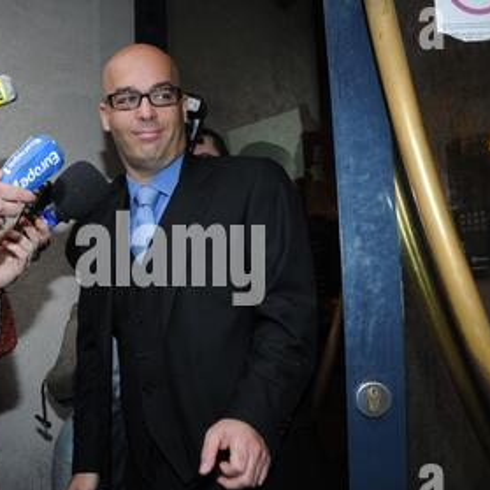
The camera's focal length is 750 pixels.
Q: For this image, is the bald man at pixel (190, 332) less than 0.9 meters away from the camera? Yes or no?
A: no
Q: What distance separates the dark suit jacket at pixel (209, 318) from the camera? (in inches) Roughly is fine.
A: Roughly 54 inches from the viewpoint.
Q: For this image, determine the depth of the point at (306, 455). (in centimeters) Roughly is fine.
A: The depth is 140 centimeters.
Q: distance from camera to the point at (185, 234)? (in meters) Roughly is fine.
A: About 1.43 meters from the camera.
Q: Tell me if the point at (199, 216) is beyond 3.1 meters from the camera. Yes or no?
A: no
